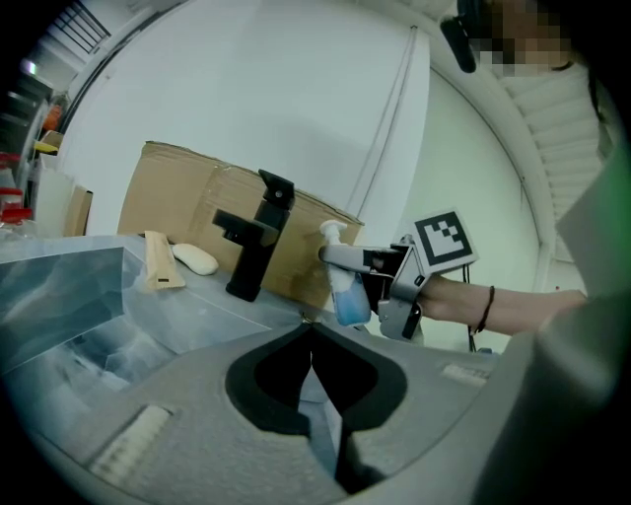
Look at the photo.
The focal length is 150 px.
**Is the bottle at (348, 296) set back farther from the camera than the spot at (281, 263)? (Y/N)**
N

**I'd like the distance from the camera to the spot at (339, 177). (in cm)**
31.2 centimeters

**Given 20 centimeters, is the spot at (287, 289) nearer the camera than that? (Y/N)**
N

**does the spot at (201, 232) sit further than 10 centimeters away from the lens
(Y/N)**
Y

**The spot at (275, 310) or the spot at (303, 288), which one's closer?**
the spot at (275, 310)

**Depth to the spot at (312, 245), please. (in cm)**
28.7 centimeters

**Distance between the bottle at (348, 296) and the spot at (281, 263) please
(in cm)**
14.8 centimeters

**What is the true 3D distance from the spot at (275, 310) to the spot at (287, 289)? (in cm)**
7.1 centimeters

